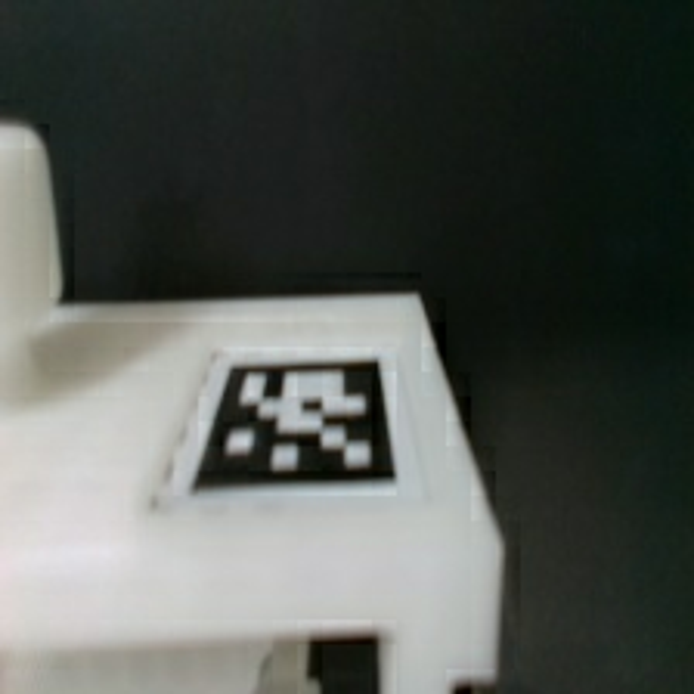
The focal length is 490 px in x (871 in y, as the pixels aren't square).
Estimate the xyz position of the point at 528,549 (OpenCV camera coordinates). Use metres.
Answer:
(0.033, 0.022, 0.093)

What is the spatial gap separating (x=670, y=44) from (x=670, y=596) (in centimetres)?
5.8

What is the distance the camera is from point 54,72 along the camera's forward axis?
0.08 m

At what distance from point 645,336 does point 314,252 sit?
5.8 centimetres

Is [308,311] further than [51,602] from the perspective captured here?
Yes

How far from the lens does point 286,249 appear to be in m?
0.08

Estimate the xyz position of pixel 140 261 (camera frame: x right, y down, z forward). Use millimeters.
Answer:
(-36, -8, 84)

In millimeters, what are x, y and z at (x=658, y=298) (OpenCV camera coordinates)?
(52, -4, 84)

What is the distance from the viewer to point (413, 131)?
0.261ft

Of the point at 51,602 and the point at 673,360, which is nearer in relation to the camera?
the point at 51,602

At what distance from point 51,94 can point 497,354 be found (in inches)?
3.07

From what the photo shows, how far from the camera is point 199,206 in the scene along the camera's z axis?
82 mm

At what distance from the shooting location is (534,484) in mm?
90

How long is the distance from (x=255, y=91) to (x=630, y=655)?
0.304 feet

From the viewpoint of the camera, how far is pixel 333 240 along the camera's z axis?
0.272 feet

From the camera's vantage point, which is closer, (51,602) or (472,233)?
(51,602)

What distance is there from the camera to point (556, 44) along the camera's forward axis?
0.08m

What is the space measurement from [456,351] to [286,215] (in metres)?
0.03

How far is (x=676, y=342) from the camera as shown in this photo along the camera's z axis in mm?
85

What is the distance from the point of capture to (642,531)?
0.09 metres
